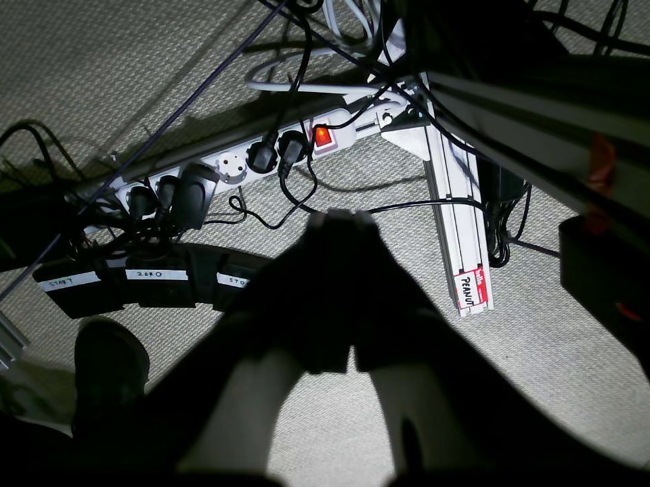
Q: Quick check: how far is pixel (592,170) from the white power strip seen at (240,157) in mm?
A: 361
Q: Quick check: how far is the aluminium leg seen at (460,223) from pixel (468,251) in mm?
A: 52
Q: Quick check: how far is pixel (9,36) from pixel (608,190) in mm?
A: 584
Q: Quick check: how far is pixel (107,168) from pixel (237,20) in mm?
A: 258
